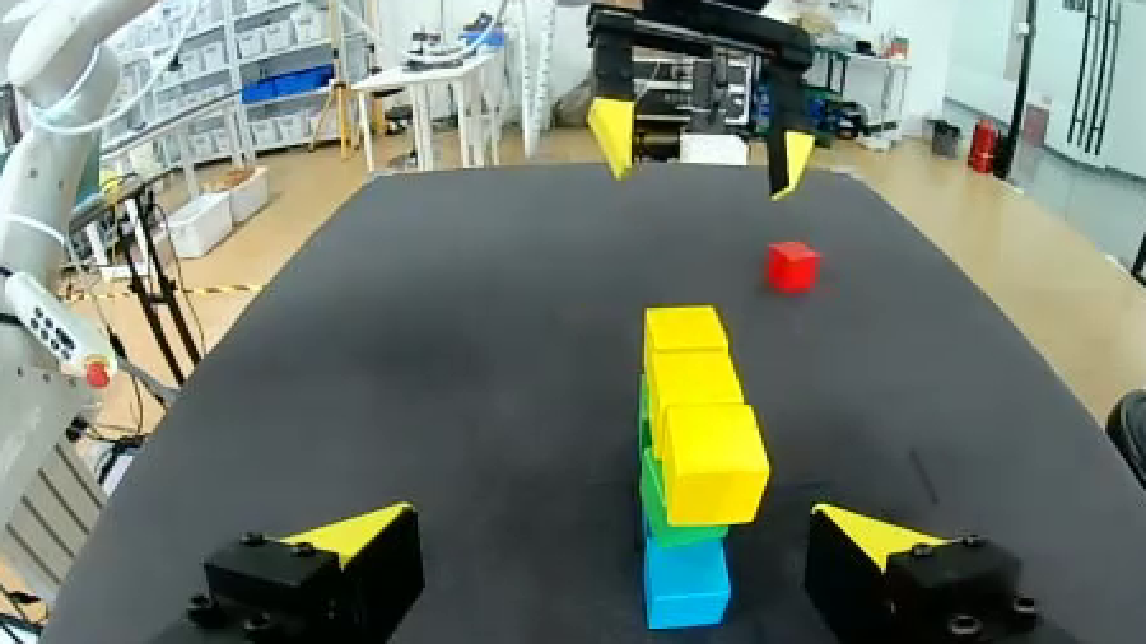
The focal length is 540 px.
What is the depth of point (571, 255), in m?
0.470
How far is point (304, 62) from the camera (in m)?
3.471
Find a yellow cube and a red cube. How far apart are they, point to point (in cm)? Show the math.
Yellow cube: at (714, 464), depth ≈ 16.1 cm
Red cube: at (795, 266), depth ≈ 41.7 cm
Offset in the image plane ≈ 13.9 cm
Depth offset = 41.7 - 16.1 = 25.6 cm
Total distance = √(offset in the image plane² + depth offset²) = √(13.9² + 25.6²) = 29.1 cm
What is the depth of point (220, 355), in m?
0.335
